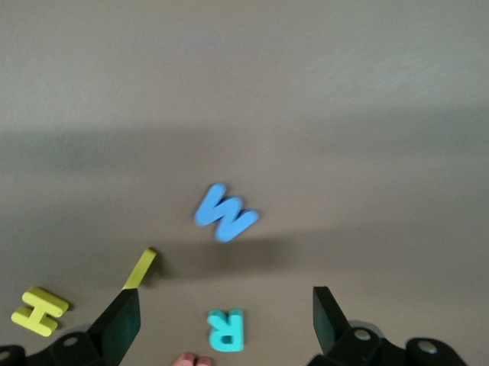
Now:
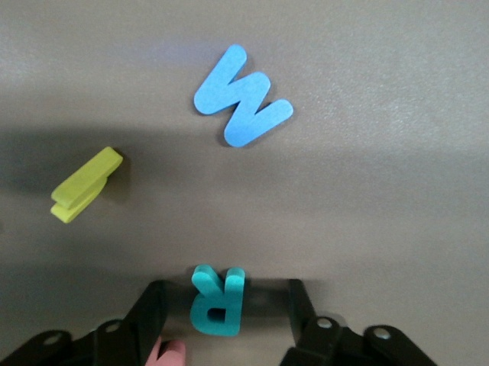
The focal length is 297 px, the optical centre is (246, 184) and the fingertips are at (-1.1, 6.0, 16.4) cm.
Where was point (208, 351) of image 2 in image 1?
[225, 362]
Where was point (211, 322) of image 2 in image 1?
[224, 344]
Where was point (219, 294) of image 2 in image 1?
[227, 327]
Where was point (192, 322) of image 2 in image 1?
[212, 345]
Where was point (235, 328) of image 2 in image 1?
[241, 346]
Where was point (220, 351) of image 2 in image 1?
[233, 360]
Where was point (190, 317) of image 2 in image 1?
[210, 343]
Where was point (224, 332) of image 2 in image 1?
[233, 349]
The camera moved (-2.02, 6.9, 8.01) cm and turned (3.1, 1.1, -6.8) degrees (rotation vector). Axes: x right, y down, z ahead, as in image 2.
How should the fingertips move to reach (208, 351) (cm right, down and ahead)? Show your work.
Match in image 1: (225, 362)
Lens distortion: small
Corrected for the turn = (225, 362) rotated by (-3.1, -1.1, 6.8) degrees = (196, 381)
Disparity in y = 381 - 351 = 30 px
Pixels from centre = 381 - 184 = 197 px
Depth = (focal length * move down - pixels from centre * move ahead) / disparity = (297 * 6.9 - 197 * 8.01) / 30 = (2049.3 - 1577.97) / 30 = 471.33 / 30 = 15.7 cm
Right of the camera ~ -2.0 cm
Down from the camera ~ 9.0 cm
From the fingertips = (right, down, depth) - fingertips = (-2.0, 9.0, 15.7) - (-1.1, 6.0, 16.4) = (-0.9, 3.0, -0.7) cm
Is that point where the fingertips would close? no
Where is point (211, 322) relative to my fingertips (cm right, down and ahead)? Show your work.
Match in image 1: (224, 344)
Lens distortion: small, but the point shifts too little to triangulate reliably
Depth ~ 14.7 cm
Right of the camera = (x - centre x) * depth / focal length = (211 - 246) * 14.7 / 297 = -1.7 cm
Down from the camera = (y - centre y) * depth / focal length = (322 - 184) * 14.7 / 297 = 6.8 cm
From the fingertips = (right, down, depth) - fingertips = (-1.7, 6.8, 14.7) - (-1.1, 6.0, 16.4) = (-0.6, 0.8, -1.7) cm
Is that point where the fingertips would close? yes
